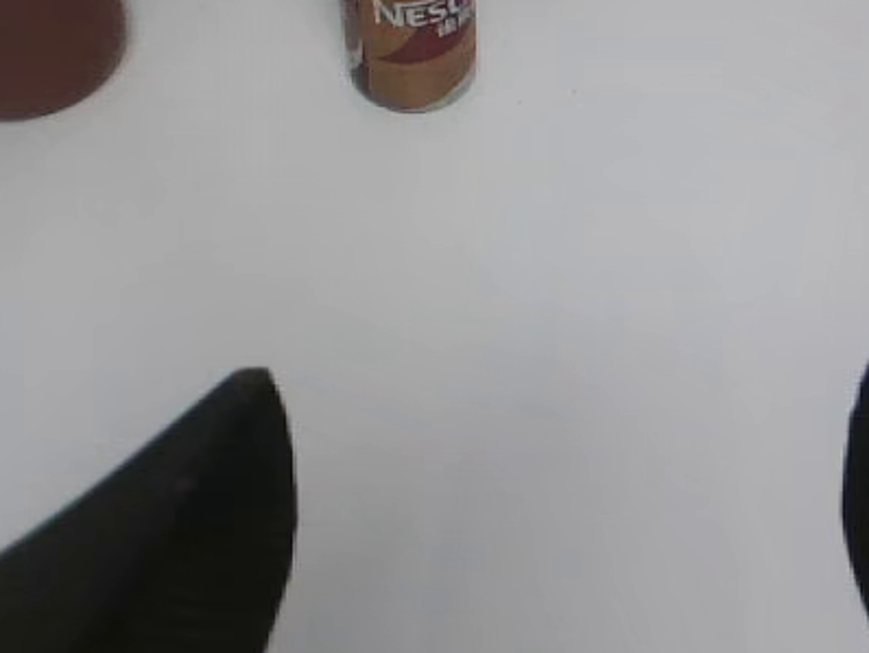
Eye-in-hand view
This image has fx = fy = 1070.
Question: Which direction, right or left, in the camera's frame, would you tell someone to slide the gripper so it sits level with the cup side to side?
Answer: Left

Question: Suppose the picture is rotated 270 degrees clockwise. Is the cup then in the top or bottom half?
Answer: Bottom

